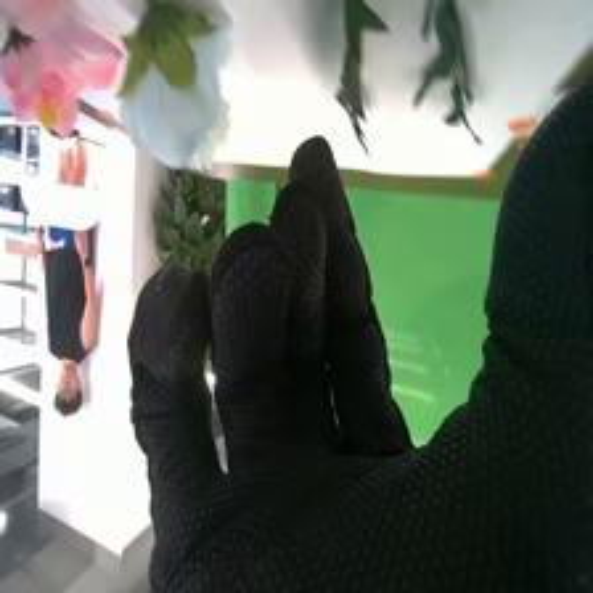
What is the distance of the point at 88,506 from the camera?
9.785ft

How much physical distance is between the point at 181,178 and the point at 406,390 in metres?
2.41

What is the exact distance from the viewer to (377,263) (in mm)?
1111

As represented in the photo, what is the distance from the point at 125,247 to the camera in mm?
2754

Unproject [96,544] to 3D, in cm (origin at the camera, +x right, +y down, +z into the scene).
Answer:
(-206.5, 143.1, 301.8)

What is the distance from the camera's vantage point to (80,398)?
2.87 meters

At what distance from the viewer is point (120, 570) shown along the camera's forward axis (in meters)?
2.96

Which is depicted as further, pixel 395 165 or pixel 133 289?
pixel 133 289

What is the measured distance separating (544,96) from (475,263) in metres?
0.99

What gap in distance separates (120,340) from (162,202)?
0.84 meters

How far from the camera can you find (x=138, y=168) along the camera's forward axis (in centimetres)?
276.1

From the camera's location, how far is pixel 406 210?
1071 mm

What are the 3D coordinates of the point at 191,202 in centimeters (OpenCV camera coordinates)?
(-102.2, -49.2, 284.3)

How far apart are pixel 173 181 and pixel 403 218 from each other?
2.50m

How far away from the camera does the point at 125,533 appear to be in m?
2.99

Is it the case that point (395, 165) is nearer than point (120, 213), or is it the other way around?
point (395, 165)

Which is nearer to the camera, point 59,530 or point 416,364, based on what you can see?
point 416,364

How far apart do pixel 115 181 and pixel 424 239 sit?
2742 mm

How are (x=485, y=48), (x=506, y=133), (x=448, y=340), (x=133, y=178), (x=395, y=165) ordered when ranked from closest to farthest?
1. (x=485, y=48)
2. (x=506, y=133)
3. (x=395, y=165)
4. (x=448, y=340)
5. (x=133, y=178)

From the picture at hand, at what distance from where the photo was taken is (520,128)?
0.571 ft

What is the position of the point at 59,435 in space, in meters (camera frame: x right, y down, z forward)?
(-2.419, 0.801, 2.990)

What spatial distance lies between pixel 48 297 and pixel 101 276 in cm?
40.7

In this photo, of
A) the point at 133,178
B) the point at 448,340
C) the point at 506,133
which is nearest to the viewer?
the point at 506,133
